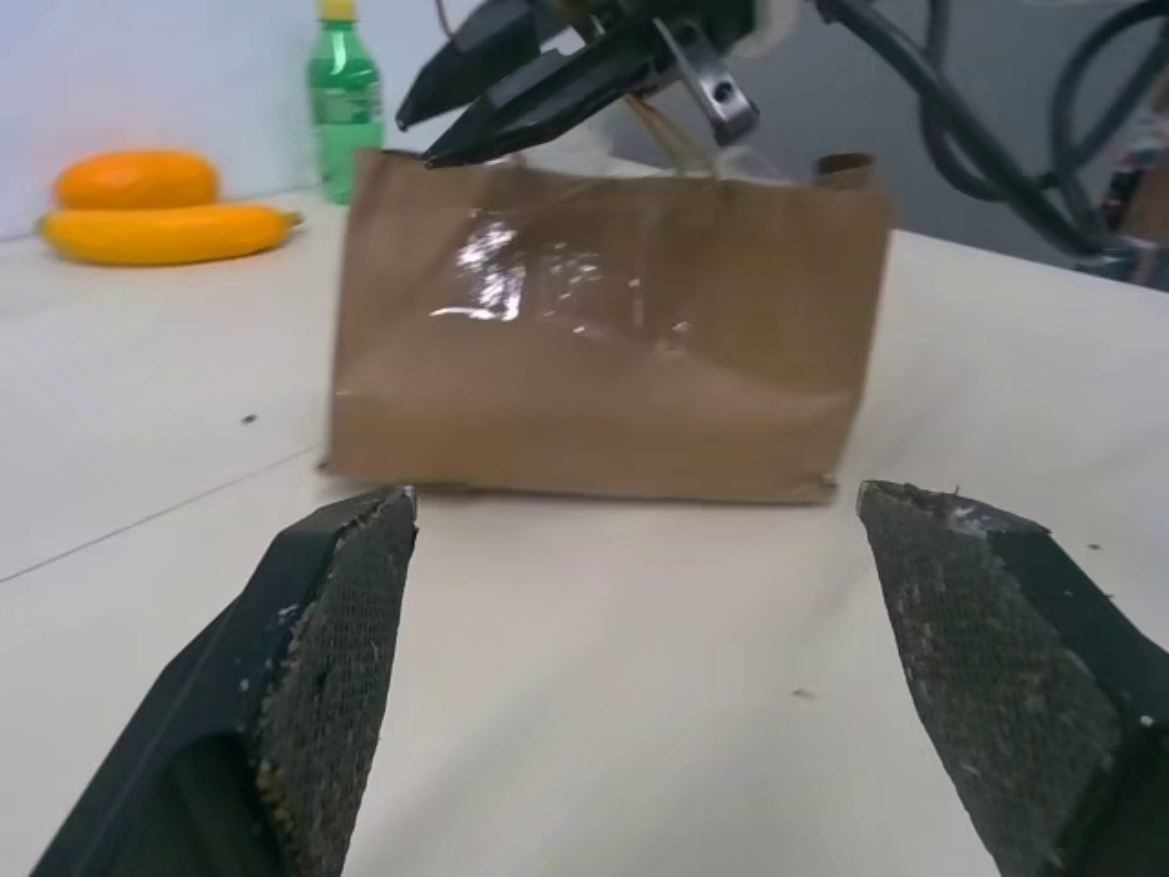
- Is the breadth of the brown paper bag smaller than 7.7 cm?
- Nope.
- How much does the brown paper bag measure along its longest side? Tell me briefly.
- Best guess, 19.6 cm.
